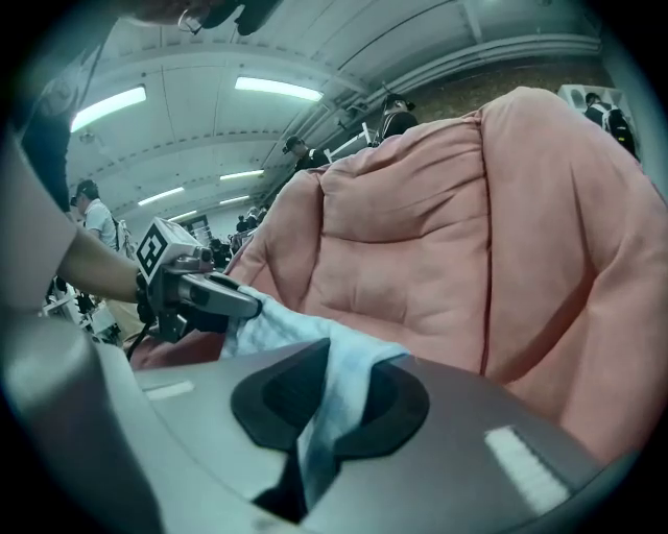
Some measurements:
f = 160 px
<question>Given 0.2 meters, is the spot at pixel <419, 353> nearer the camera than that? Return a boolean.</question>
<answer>False</answer>
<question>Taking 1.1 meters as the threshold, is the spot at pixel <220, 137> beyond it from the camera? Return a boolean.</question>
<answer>True</answer>
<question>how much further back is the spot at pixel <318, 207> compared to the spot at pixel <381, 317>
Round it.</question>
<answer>0.10 meters</answer>
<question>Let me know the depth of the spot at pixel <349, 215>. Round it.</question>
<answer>0.39 meters</answer>
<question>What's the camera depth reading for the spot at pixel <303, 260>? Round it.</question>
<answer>0.36 meters</answer>
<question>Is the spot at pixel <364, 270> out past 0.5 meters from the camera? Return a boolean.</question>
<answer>False</answer>
